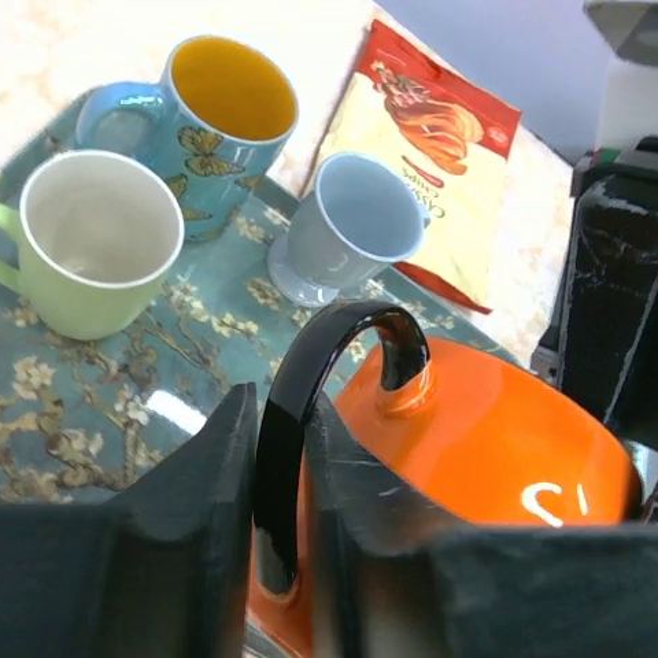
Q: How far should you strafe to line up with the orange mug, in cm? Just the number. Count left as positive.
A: -4.9
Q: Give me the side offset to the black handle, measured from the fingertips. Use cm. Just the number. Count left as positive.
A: -1.0
